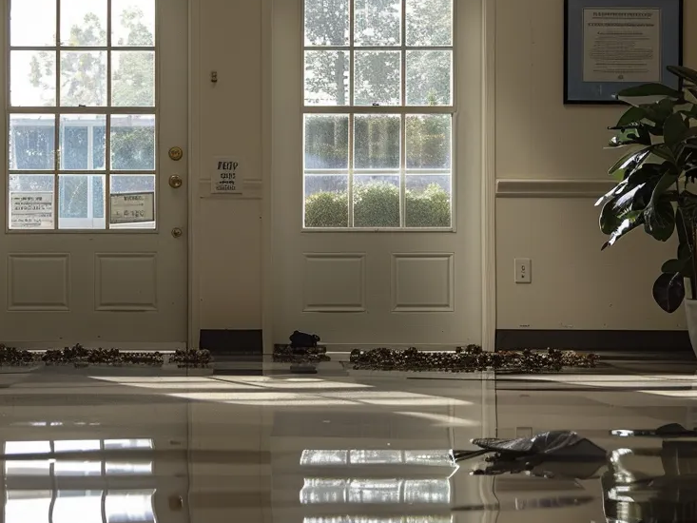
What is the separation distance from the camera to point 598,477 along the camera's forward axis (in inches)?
113

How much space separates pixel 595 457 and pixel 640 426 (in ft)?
2.10

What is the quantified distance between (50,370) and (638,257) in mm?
3082

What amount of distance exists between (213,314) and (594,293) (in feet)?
6.39

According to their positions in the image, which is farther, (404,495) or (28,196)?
(28,196)

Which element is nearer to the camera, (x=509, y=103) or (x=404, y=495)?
(x=404, y=495)

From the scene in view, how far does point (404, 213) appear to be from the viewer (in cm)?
680

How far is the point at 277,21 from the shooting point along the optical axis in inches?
263

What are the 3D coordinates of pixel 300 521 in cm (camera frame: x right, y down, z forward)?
(-8, 46, 230)

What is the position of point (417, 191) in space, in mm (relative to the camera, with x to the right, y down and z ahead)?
(355, -362, 6815)

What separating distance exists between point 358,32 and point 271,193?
960 millimetres

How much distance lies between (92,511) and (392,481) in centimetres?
69

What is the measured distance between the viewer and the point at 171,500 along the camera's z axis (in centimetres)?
248

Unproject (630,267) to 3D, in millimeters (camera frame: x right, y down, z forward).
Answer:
(1425, 33, 6786)

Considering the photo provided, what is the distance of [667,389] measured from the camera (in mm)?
4868

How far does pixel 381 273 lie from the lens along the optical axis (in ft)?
22.2

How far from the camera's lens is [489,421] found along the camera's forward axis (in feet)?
12.7

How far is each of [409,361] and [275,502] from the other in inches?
130

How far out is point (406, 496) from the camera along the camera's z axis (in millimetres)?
2573

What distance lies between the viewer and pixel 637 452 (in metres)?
3.26
